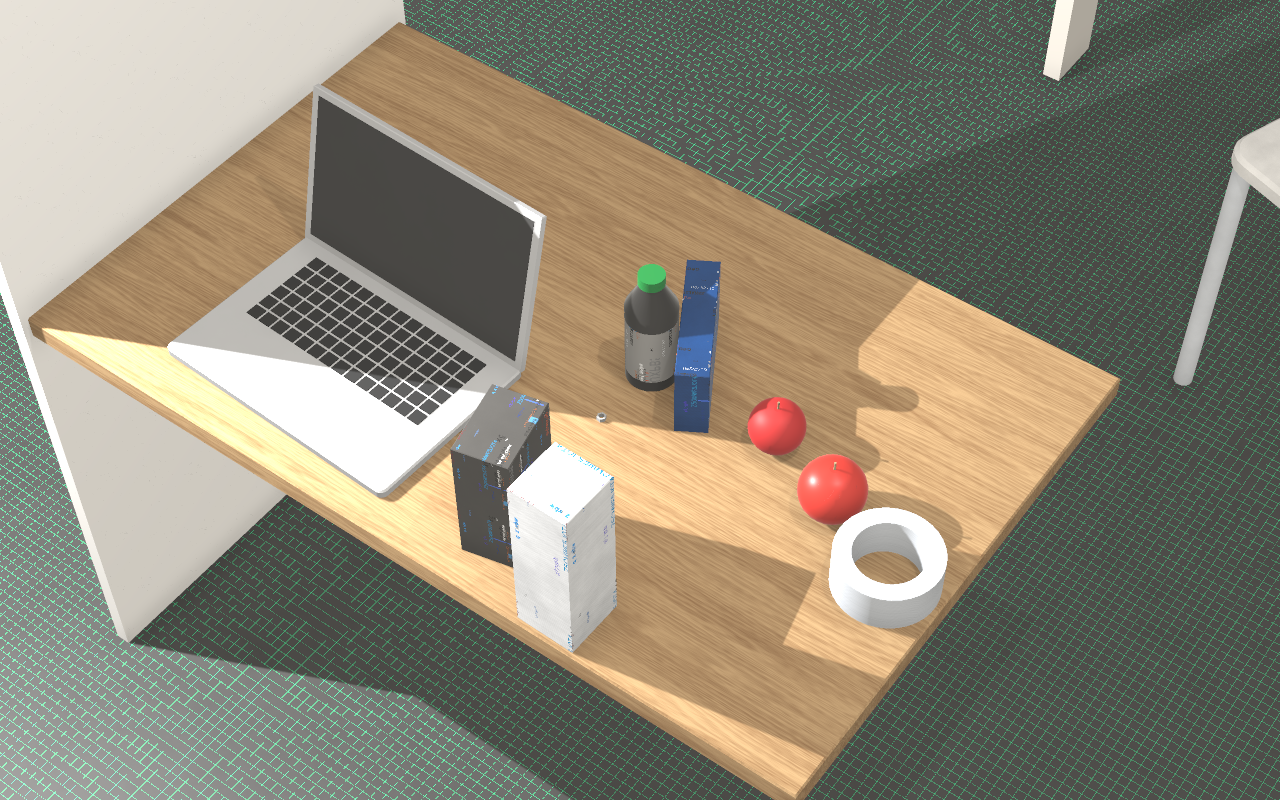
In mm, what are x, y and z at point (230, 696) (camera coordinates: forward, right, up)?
(2805, -546, -395)

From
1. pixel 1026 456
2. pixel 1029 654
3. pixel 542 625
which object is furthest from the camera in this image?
pixel 1029 654

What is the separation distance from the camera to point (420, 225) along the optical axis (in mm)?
2309

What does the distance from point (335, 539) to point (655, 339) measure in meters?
0.897

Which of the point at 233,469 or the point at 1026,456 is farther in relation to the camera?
the point at 233,469

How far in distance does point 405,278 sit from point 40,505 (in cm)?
92.9

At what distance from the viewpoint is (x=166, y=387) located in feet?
7.588

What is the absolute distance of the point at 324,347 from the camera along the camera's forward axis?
7.657 ft

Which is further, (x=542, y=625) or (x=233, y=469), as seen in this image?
(x=233, y=469)

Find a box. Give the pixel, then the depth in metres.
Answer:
[495, 467], 2.033 metres

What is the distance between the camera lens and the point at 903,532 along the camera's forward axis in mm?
2131

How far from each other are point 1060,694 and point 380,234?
1.119 m

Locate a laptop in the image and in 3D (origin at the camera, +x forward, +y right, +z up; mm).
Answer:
(379,303), at (2376, -294, 109)

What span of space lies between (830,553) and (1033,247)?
1319 mm

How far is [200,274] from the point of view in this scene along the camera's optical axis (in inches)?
95.46

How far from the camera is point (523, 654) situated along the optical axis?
2.846m

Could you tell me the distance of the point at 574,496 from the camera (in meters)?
1.946

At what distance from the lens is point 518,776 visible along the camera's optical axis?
2724mm

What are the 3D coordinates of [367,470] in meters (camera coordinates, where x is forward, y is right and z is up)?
(2.220, -0.287, -0.074)
